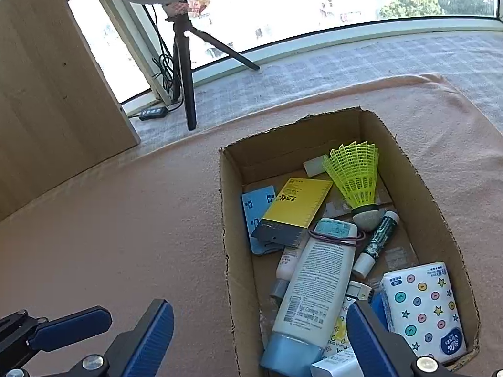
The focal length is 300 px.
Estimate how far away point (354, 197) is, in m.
0.27
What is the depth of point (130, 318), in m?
0.30
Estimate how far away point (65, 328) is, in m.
0.15
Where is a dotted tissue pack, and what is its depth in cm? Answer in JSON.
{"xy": [420, 303], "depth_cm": 18.1}
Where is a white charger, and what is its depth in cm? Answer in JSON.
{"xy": [338, 374], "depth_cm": 16.7}
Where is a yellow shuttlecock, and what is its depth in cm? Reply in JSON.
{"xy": [351, 165], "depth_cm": 26.1}
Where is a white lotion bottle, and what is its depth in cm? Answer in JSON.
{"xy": [311, 305], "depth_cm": 21.9}
